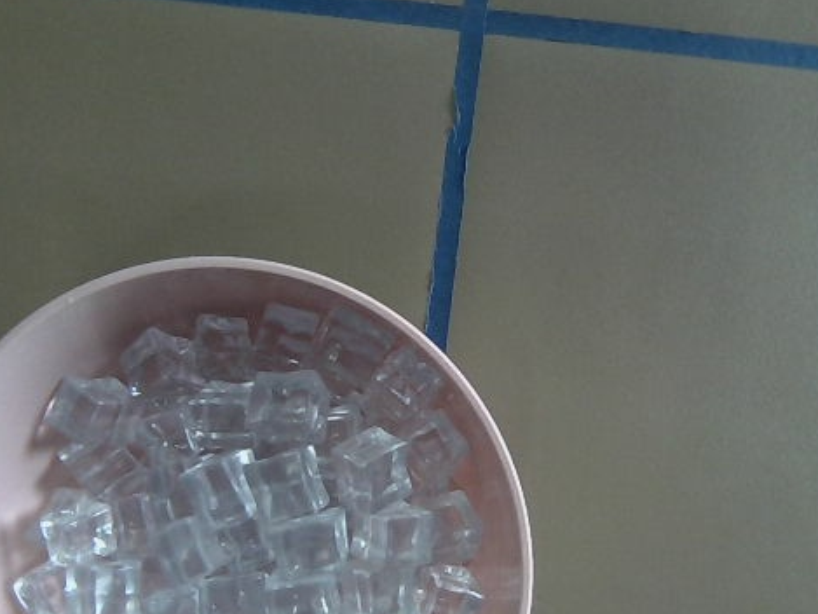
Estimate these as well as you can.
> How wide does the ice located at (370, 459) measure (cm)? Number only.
2.6
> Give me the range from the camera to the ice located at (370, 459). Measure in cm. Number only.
29.3
